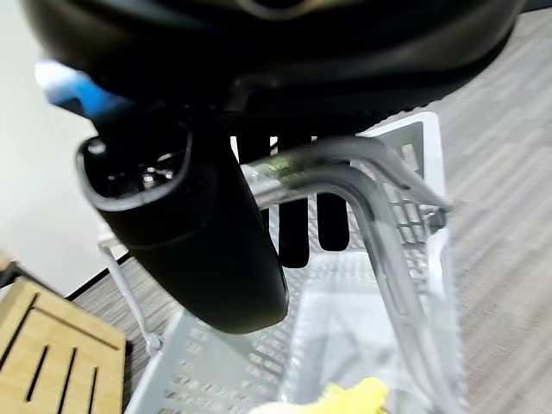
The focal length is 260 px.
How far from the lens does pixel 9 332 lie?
2.238 ft

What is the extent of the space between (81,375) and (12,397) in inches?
8.42

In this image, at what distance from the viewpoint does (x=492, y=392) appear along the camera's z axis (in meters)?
0.498

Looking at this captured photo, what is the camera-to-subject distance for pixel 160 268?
0.066 metres

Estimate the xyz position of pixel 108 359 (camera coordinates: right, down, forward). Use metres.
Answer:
(-0.599, 0.518, 0.927)

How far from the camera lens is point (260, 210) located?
77 millimetres

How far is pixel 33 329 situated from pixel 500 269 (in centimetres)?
131.8

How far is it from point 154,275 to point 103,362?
1123mm

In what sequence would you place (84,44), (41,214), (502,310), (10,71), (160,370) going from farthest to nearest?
(41,214) → (10,71) → (502,310) → (160,370) → (84,44)

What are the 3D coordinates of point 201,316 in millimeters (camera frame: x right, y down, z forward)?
(-23, 32, 82)

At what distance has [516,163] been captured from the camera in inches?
34.54

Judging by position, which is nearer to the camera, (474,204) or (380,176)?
(380,176)

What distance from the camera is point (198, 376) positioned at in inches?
10.71

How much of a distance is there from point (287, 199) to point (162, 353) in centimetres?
24.8

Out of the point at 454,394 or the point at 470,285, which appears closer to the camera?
the point at 454,394

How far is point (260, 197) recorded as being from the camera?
84 millimetres

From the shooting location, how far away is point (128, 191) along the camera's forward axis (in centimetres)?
5.8

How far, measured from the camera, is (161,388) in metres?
0.244

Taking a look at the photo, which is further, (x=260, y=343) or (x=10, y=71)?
(x=10, y=71)

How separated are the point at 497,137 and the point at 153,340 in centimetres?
133.0

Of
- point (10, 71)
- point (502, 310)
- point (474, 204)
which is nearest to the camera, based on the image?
point (502, 310)

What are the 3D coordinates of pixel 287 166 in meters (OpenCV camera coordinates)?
(0.004, -0.016, 0.081)

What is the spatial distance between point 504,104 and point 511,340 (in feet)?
3.618
